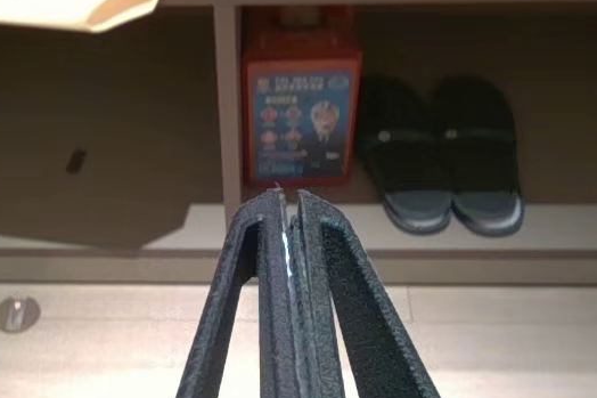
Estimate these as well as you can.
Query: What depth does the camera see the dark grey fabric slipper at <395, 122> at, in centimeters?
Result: 99.0 centimeters
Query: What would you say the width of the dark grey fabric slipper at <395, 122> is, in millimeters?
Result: 100 millimeters
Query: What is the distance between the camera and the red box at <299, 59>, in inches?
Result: 32.9 inches
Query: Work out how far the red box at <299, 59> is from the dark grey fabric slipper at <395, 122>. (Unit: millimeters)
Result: 215 millimeters
